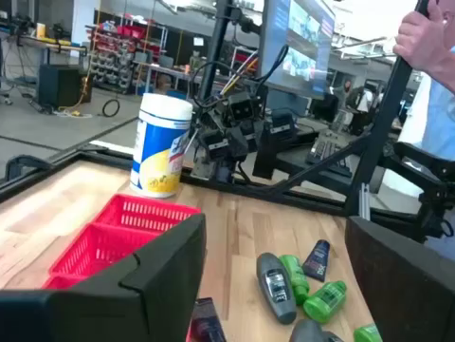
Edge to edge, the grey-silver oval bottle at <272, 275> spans 4.0 cm.
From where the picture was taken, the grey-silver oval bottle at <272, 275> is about 44.8 cm away.
